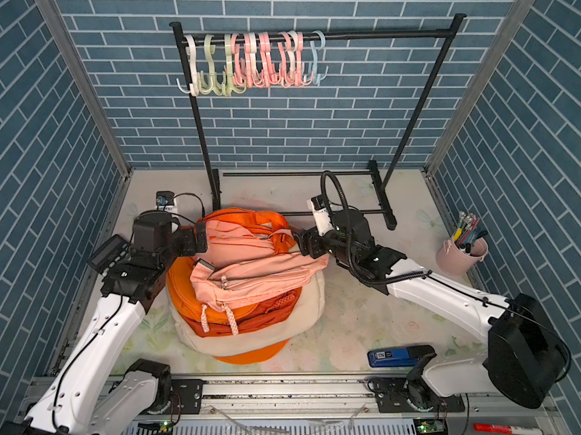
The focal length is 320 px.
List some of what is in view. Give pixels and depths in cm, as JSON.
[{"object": "black calculator", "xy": [114, 258], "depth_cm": 96.4}, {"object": "white plastic hook", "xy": [193, 90], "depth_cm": 72.3}, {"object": "blue black stapler", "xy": [395, 355], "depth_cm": 77.4}]
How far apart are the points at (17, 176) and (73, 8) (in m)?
0.460
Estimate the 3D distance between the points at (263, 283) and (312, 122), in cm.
63.0
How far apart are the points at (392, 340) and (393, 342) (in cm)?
0.6
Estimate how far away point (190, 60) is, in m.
0.713
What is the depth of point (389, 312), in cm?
88.8
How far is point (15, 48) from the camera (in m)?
0.725
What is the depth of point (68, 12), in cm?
83.8
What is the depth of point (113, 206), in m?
1.181
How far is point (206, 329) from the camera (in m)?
0.688
